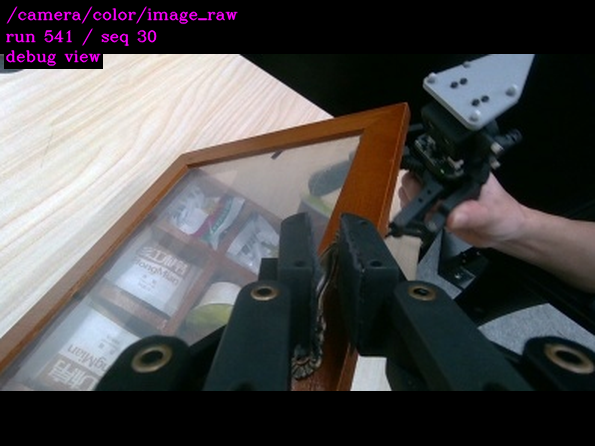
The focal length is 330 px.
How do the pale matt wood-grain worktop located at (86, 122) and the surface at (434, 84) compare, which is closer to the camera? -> The surface at (434, 84).
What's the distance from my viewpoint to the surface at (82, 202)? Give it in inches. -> 11.3 inches.
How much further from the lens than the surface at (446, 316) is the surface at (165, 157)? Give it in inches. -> 11.1 inches.
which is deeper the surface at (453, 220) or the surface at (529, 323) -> The surface at (529, 323).
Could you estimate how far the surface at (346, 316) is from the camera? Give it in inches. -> 3.5 inches.
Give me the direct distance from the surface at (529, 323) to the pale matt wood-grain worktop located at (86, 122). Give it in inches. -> 73.7 inches.
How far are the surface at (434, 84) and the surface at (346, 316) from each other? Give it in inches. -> 8.4 inches.
